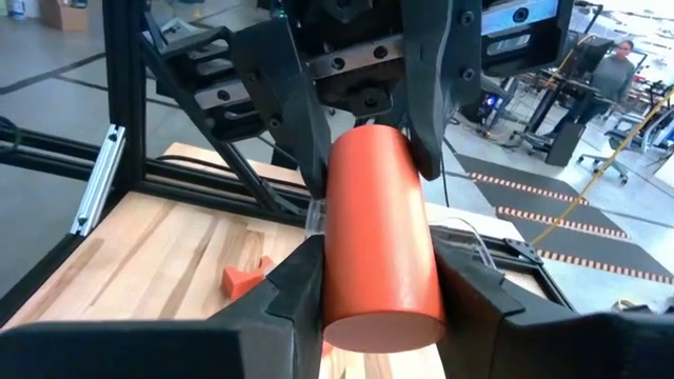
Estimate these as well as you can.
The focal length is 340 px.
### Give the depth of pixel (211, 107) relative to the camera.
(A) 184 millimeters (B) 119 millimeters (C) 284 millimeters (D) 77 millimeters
A

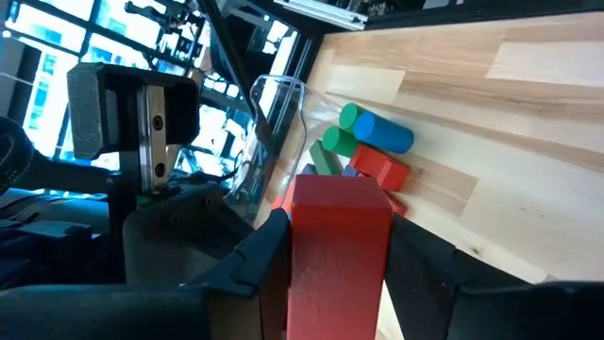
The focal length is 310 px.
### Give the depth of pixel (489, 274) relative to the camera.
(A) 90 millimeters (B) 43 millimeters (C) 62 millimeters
C

